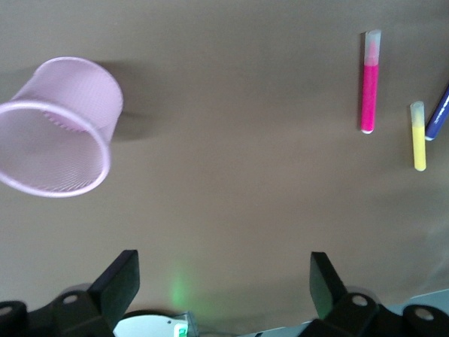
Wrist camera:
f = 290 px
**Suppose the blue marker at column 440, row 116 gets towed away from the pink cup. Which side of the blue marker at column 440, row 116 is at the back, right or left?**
Left.

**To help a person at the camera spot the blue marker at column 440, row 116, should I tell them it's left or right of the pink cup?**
Right.

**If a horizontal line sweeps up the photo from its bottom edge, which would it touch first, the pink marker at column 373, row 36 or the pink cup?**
The pink cup.

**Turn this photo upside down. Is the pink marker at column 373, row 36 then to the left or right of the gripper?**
Left.

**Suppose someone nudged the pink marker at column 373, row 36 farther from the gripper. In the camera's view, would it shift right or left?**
Right.

